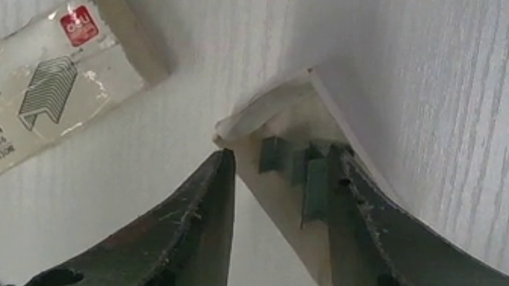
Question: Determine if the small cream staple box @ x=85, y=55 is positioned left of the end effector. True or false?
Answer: True.

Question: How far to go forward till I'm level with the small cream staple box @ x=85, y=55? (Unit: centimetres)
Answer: 2.2 centimetres.

